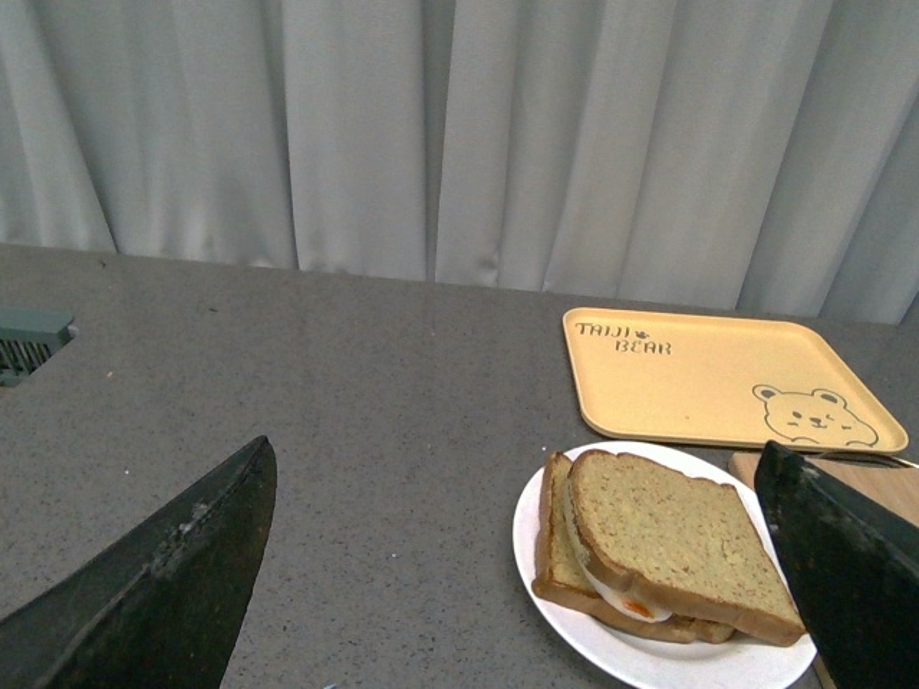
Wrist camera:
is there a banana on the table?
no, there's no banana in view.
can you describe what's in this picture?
a sandwich made with slices of brown bread sits on a white plate on a dark grey table, with a yellow bear tray behind it, a wooden board at the right, a grey curtain in the background and two black gripper fingers at the edges.
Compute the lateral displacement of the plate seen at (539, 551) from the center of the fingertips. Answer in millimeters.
Right 42 millimeters
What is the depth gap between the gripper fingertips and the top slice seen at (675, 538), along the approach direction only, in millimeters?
Around 165 millimeters
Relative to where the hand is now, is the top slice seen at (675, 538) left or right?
Right
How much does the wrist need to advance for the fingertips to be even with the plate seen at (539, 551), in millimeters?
Around 175 millimeters
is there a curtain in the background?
yes, a light grey curtain hangs behind the table.
